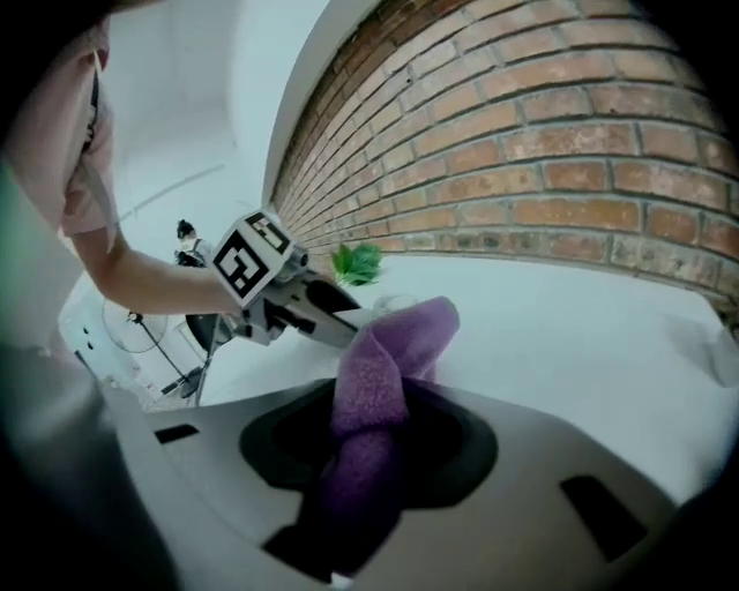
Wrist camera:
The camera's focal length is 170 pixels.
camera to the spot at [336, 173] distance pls That's 60.1 cm.
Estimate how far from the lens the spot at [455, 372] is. Roughly 15.3 cm from the viewpoint.
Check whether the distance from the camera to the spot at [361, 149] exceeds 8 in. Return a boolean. true
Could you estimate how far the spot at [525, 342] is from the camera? Estimated at 14.4 cm.
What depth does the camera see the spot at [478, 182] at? About 27.6 cm.
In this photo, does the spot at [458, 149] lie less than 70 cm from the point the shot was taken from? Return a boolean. true
